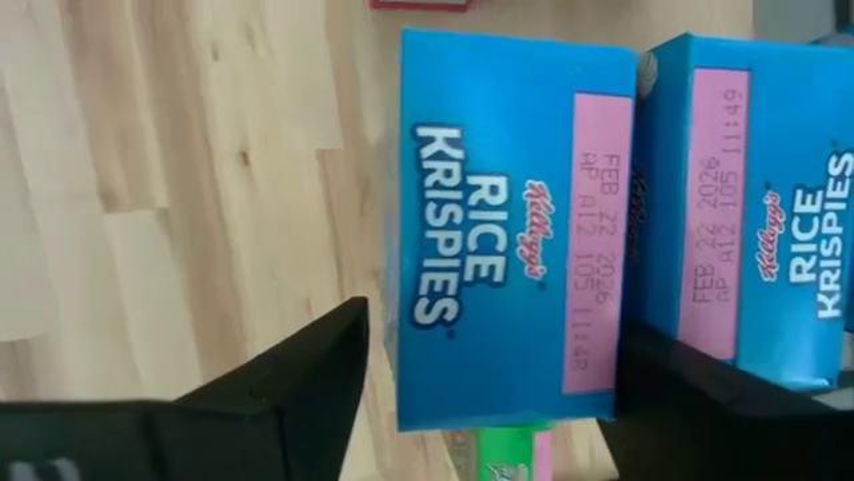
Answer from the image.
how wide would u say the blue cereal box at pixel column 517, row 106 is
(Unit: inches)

It's about 1.6 in across.

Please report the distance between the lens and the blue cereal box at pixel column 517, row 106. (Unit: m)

That's 0.076 m.

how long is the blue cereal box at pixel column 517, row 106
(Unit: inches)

2.7 in or so.

